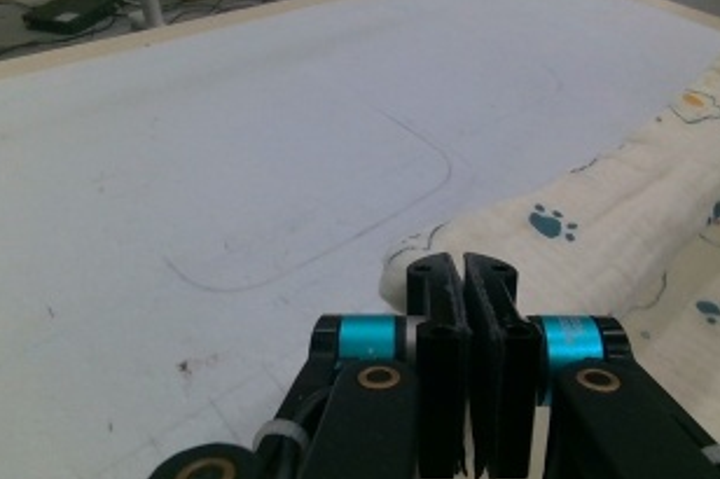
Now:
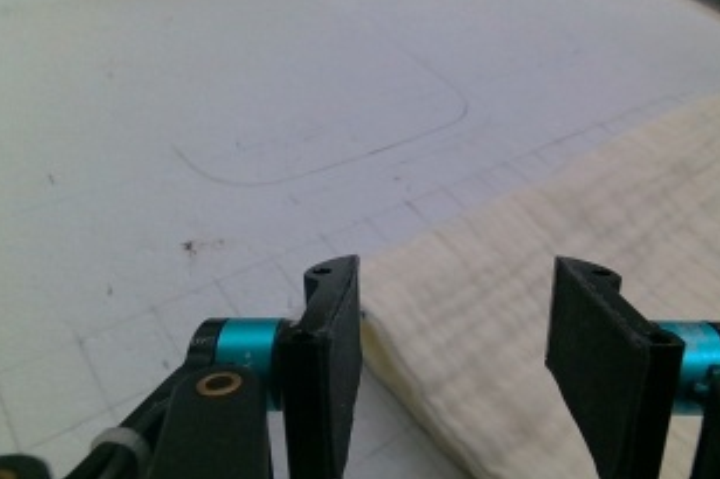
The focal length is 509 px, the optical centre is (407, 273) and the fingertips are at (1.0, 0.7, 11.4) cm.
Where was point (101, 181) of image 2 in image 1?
[98, 306]
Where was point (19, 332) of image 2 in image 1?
out of view
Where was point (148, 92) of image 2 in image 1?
[138, 202]
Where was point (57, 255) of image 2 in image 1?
[59, 394]
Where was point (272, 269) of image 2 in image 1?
[266, 380]
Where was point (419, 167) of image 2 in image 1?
[406, 243]
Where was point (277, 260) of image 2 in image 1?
[269, 370]
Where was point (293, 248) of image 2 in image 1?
[285, 354]
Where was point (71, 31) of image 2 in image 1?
[64, 148]
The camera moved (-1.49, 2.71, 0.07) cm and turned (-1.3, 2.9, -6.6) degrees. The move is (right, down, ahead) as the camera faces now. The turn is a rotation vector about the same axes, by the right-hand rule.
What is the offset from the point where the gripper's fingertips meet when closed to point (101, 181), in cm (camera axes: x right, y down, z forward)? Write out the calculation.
Match in image 1: (98, 306)
Lens distortion: small
With the camera's turn undone = (98, 306) rotated by (1.3, -2.9, 6.6) degrees = (61, 257)
Disparity in y = 257 − 181 = 76 px
Pixels from centre = 257 − 273 = -16 px
Depth = (focal length × move down − pixels from centre × move ahead) ÷ disparity = (509 × 2.71 − (-16) × 0.07) ÷ 76 = (1379.39 − (-1.12)) ÷ 76 = 1380.51 ÷ 76 = 18.2 cm
Right of the camera = (x − centre x) × depth ÷ focal length = (101 − 407) × 18.2 ÷ 509 = -10.9 cm
Down from the camera = (y − centre y) × depth ÷ focal length = (181 − 273) × 18.2 ÷ 509 = -3.3 cm
Offset = (right, down, depth) − fingertips = (-10.9, -3.3, 18.2) − (1.0, 0.7, 11.4) = (-11.9, -4.0, 6.8) cm
Between the fingers? no
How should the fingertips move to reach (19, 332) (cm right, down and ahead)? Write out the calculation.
Match in image 1: out of view, so can't triangulate
Estimated depth ≈ 13.6 cm
Right of the camera = (x − centre x) × depth ÷ focal length = (19 − 407) × 13.6 ÷ 509 = -10.4 cm
Down from the camera = (y − centre y) × depth ÷ focal length = (332 − 273) × 13.6 ÷ 509 = 1.6 cm
Offset = (right, down, depth) − fingertips = (-10.4, 1.6, 13.6) − (1.0, 0.7, 11.4) = (-11.4, 0.9, 2.2) cm
Between the fingers? no
